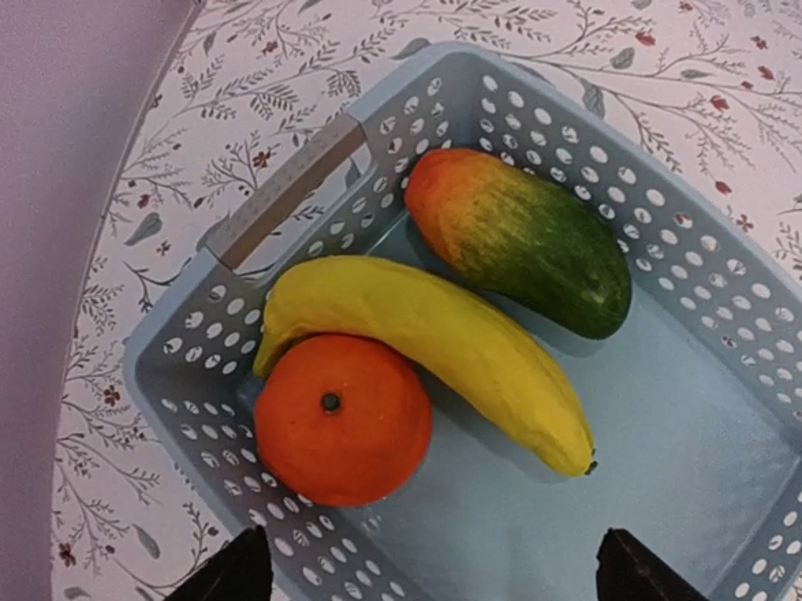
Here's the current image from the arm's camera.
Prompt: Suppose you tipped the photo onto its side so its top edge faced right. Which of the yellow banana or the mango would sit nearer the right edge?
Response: the mango

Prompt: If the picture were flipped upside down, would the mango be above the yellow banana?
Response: no

